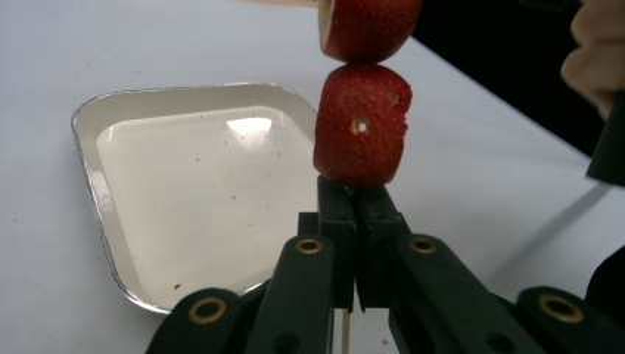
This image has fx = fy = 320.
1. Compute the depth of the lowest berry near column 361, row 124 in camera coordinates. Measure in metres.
Around 0.079 m.
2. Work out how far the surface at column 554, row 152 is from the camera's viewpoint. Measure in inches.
Around 14.2 in.
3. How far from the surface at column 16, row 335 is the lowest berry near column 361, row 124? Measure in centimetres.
Around 14.3 cm.
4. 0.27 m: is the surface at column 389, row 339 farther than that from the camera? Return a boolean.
False
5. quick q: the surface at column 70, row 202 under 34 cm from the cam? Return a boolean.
True
